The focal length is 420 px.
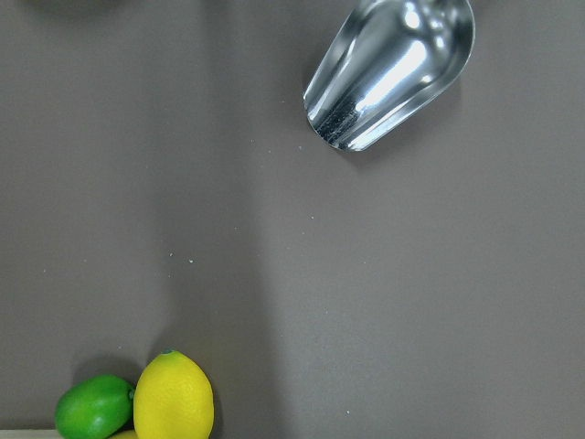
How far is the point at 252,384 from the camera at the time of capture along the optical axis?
39.0 cm

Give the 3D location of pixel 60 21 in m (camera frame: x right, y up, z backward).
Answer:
(-0.211, 0.178, -0.380)

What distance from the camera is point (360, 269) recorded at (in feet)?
1.237

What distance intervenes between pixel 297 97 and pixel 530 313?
279mm

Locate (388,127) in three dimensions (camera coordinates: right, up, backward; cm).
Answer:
(7.8, 7.4, -34.6)

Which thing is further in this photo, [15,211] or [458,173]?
[15,211]

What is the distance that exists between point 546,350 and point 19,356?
48.7 centimetres

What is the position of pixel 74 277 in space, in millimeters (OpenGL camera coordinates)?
(-205, -56, -395)

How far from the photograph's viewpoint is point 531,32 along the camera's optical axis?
35.5 cm

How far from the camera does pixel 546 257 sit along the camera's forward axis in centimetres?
36.7

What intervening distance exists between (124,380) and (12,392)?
0.394 feet

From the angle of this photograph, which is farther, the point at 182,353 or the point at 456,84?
the point at 182,353

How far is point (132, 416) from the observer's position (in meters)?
0.374

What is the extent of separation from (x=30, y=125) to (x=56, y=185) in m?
0.059

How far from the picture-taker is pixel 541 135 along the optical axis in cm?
36.0

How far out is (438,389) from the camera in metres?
0.380

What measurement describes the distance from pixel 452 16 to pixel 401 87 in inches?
2.50

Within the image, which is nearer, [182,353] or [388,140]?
[388,140]

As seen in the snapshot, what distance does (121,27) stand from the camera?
377mm

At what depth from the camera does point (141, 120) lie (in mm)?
381

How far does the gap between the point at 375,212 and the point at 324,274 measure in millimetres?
71
